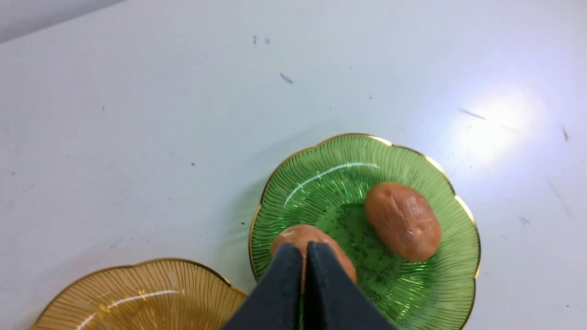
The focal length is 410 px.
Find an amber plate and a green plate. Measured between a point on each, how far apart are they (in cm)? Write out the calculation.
Amber plate: pixel (166, 294), depth: about 40.0 cm
Green plate: pixel (420, 294), depth: about 45.9 cm
Gap across the image: about 26.3 cm
Depth gap = 45.9 - 40.0 = 5.9 cm
Total distance = sqrt(gap across the image^2 + depth gap^2) = sqrt(26.3^2 + 5.9^2) = 27.0 cm
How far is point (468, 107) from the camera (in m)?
0.565
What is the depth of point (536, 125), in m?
0.576
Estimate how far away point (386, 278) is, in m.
0.461
